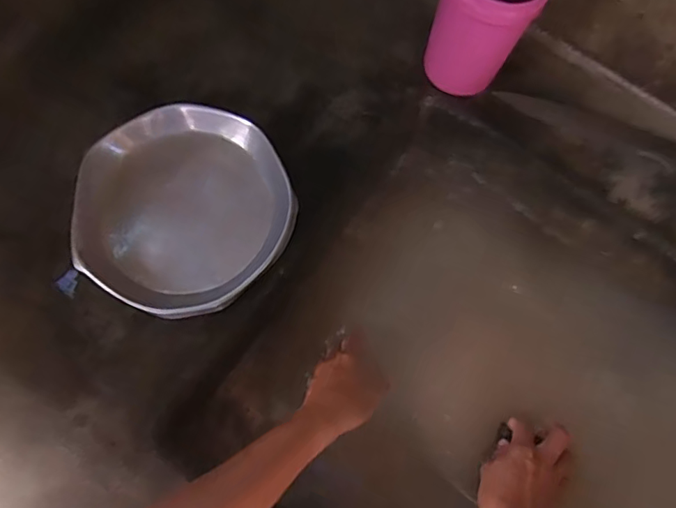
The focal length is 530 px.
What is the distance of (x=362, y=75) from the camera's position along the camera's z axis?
0.57 meters

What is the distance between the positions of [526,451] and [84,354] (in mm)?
424

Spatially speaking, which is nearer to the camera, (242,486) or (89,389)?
(242,486)

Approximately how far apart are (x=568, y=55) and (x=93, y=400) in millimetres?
589

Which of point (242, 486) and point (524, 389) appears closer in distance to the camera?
point (242, 486)

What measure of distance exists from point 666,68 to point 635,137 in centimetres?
7.0

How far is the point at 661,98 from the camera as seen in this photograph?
56.0 cm

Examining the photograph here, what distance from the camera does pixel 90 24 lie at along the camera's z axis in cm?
57.2

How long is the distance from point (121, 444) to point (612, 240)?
0.52 metres

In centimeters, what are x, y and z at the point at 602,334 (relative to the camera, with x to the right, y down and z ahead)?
(29.6, 9.0, 59.7)

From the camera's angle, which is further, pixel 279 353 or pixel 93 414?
pixel 279 353

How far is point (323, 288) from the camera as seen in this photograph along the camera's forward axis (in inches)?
23.07

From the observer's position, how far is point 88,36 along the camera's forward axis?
1.863 ft

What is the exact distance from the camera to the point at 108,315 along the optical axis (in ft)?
1.62

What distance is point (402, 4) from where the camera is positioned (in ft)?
1.92

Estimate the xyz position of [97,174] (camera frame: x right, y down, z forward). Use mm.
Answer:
(-225, -75, 499)

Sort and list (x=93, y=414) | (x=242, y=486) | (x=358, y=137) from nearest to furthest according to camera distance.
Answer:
(x=242, y=486) → (x=93, y=414) → (x=358, y=137)

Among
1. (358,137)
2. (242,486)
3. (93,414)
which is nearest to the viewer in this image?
(242,486)

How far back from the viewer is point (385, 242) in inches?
23.57

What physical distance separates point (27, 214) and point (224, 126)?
0.21m

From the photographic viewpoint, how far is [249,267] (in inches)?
19.60

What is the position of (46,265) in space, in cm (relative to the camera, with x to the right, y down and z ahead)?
(-27.6, 1.1, 50.6)

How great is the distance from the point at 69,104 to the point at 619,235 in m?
0.58
